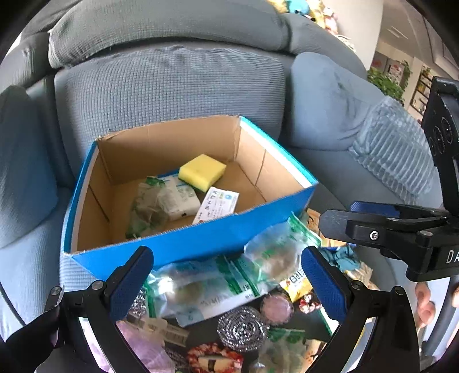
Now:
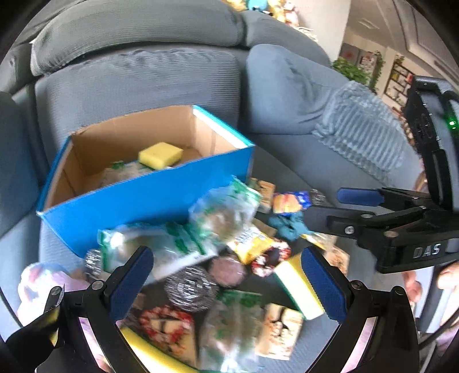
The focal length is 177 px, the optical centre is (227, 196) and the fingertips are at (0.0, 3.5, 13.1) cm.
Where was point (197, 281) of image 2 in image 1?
[251, 324]
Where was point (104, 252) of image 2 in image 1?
[149, 296]
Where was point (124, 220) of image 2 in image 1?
[172, 259]
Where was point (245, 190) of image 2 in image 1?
[304, 231]
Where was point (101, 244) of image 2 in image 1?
[146, 287]
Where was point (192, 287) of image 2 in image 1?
[245, 329]
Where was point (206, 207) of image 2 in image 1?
[264, 248]
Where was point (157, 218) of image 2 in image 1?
[206, 255]
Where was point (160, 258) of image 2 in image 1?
[210, 298]
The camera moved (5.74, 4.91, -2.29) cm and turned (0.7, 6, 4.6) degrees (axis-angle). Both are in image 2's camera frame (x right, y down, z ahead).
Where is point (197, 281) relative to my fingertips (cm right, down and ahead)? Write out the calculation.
Same point in image 1: (251, 324)
Lens distortion: too large to triangulate
Depth ≈ 18.6 cm
Right of the camera ≈ -3.5 cm
Down from the camera ≈ 9.9 cm
Offset = (right, down, depth) - fingertips = (-3.5, 9.9, 18.6) - (0.0, 3.5, 13.1) = (-3.5, 6.4, 5.5) cm
Is that point where the fingertips would close? no
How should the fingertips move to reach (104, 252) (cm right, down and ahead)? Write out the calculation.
Same point in image 1: (149, 296)
Lens distortion: too large to triangulate
Depth ≈ 16.7 cm
Right of the camera ≈ -14.8 cm
Down from the camera ≈ 6.8 cm
Offset = (right, down, depth) - fingertips = (-14.8, 6.8, 16.7) - (0.0, 3.5, 13.1) = (-14.8, 3.3, 3.6) cm
Is that point where the fingertips would close? no
